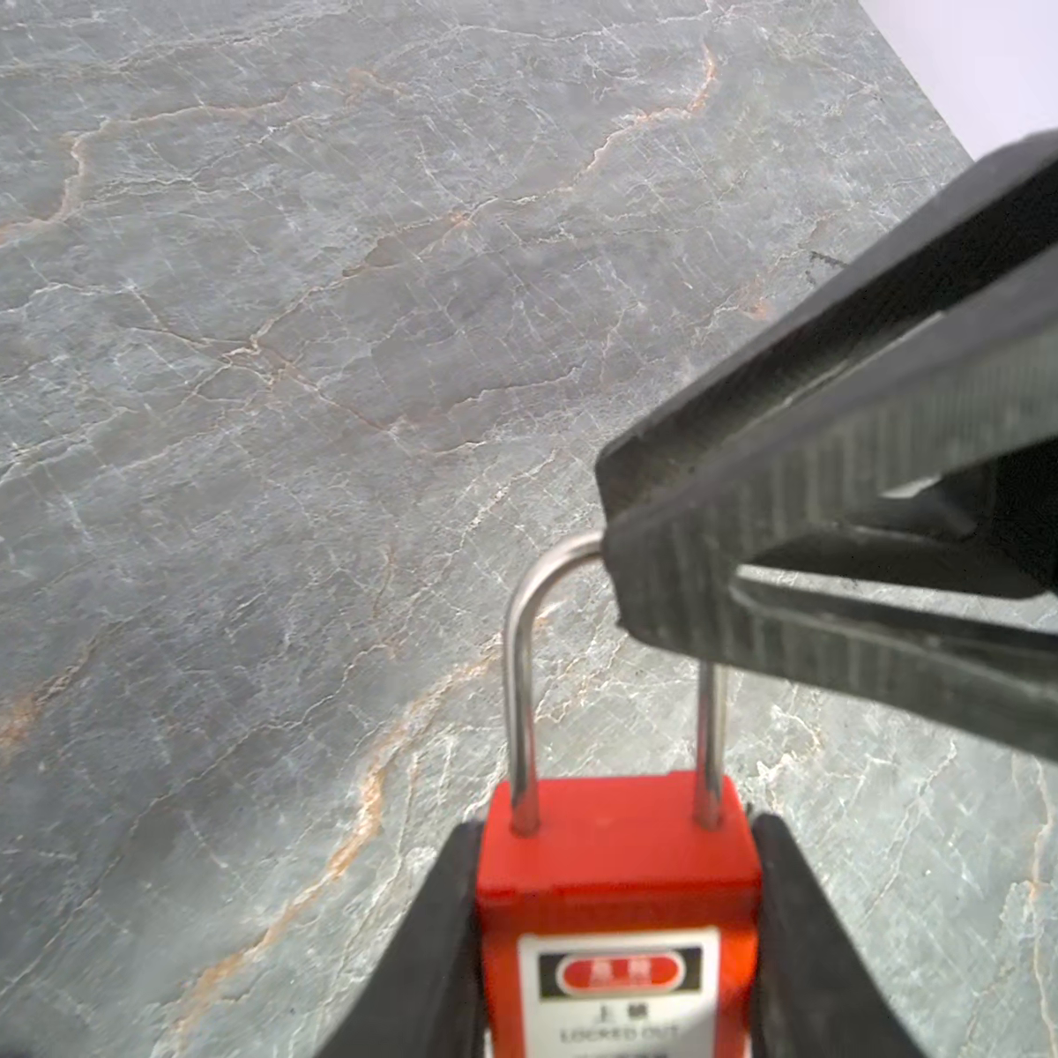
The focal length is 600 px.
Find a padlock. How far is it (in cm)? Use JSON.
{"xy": [615, 865], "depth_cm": 7.9}
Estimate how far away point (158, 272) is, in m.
0.256
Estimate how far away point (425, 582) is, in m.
0.246
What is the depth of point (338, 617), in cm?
23.1
